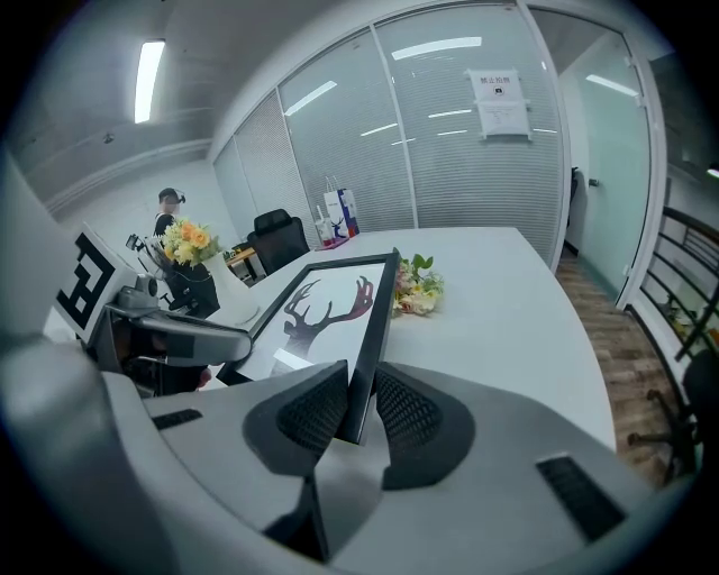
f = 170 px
the spot at pixel [297, 210] depth from viewpoint	186.5 centimetres
depth difference (the spot at pixel [385, 202] farther than the spot at pixel [337, 346])	117.9 centimetres
range to the spot at pixel [363, 367]	11.2 centimetres
camera depth of the spot at pixel [296, 410]	6.1 centimetres
